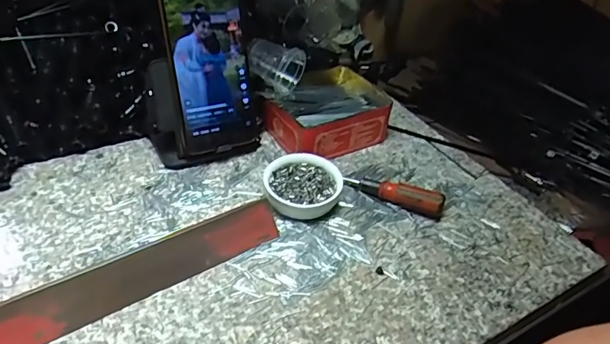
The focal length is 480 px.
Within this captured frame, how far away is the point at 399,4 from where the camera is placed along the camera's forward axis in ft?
2.367

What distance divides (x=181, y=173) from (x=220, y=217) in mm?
102

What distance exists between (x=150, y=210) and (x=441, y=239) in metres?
0.267

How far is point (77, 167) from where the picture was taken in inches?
18.52

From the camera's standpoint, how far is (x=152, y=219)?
0.425m

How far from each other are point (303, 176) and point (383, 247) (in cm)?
10.4

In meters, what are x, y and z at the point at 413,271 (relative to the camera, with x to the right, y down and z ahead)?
(0.092, 0.084, 0.405)

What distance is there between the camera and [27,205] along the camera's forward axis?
0.425 meters

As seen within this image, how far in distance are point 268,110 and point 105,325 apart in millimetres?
272

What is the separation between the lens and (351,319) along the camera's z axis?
36.3 centimetres

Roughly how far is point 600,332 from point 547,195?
1.110ft

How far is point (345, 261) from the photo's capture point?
405 mm

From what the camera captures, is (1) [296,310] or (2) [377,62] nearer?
(1) [296,310]

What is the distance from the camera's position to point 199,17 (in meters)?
0.446

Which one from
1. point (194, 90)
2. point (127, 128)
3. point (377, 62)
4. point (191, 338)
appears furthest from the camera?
point (377, 62)

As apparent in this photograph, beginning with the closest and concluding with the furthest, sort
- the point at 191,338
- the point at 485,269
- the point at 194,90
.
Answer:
the point at 191,338 → the point at 485,269 → the point at 194,90

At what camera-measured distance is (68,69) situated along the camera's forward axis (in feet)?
1.558

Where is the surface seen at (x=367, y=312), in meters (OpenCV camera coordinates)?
(0.048, 0.108, 0.368)

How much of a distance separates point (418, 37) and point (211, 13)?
40.1cm

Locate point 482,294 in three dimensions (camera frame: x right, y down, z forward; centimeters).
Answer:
(14.6, 10.1, 39.2)

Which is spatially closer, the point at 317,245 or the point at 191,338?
the point at 191,338

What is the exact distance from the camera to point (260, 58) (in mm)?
547
